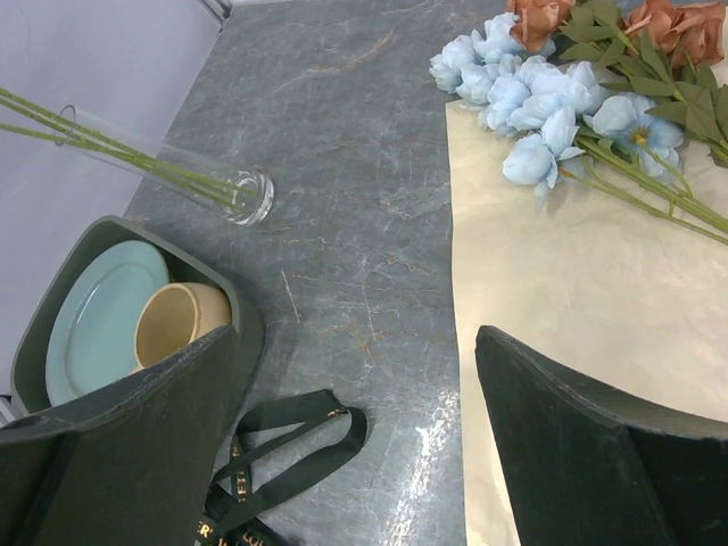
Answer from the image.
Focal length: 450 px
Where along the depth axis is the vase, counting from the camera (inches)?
20.0 inches
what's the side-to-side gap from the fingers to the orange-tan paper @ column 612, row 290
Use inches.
right: 7.3 inches
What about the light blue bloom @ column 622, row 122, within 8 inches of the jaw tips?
nope
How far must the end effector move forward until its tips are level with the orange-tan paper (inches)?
4.6 inches
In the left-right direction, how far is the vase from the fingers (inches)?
left: 5.7 inches
